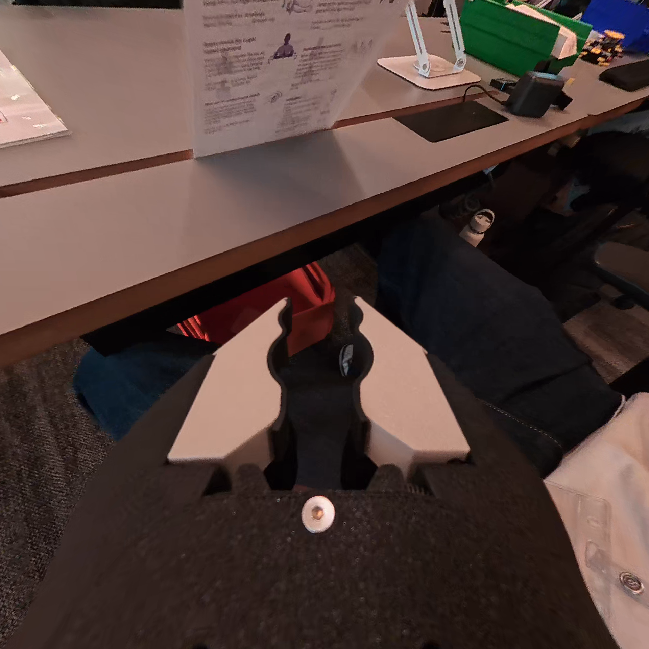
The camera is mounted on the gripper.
Of the pair the surface at column 500, row 210 and the printed sheet located at column 281, row 70, the one farther out is the surface at column 500, row 210.
Of the surface at column 423, row 582 and the surface at column 325, row 194, the one farther from the camera is the surface at column 325, row 194.
In the real scene, the surface at column 325, row 194 and the printed sheet located at column 281, row 70 are separated by 124mm, point to point.
